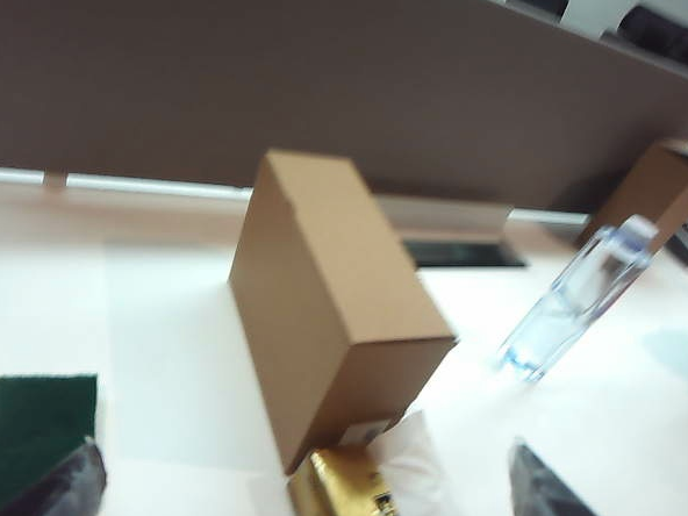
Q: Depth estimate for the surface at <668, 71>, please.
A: About 85.0 centimeters from the camera.
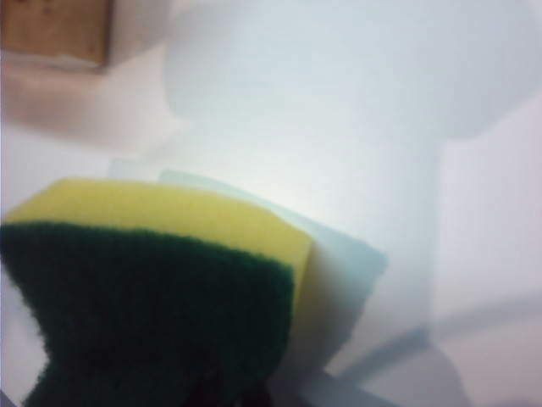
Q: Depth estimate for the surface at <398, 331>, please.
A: About 7.3 centimeters from the camera.
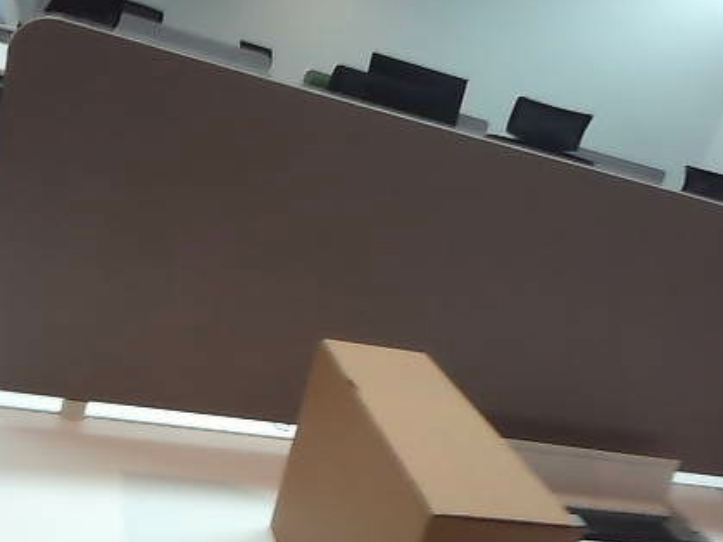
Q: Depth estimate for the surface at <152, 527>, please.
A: About 59.4 centimeters from the camera.
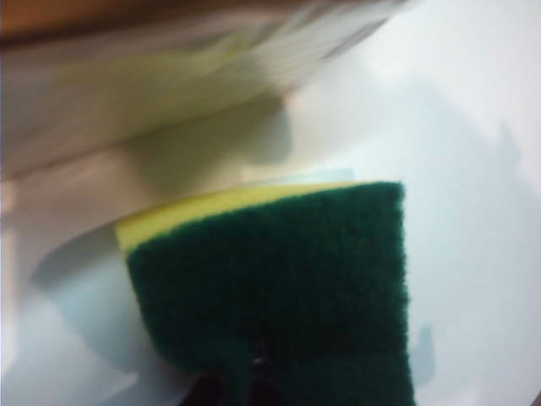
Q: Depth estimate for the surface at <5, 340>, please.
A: About 8.0 centimeters from the camera.
